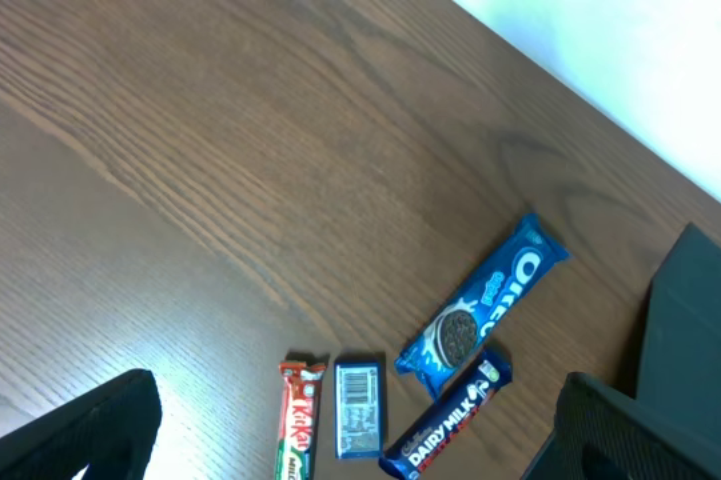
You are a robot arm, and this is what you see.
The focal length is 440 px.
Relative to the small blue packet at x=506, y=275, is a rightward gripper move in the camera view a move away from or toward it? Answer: Toward.
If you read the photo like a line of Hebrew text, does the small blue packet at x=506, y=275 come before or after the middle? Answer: Before.
